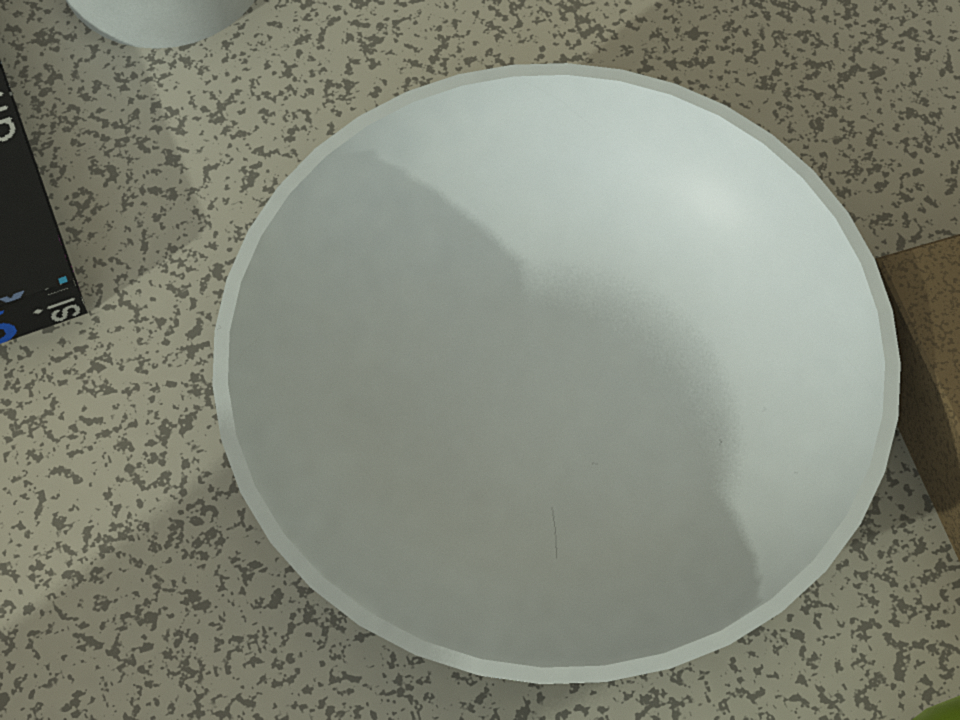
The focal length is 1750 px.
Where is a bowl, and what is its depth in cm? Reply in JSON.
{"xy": [556, 373], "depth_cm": 37.4}
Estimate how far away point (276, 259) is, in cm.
36.1
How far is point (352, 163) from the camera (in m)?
0.369
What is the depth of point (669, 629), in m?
0.335
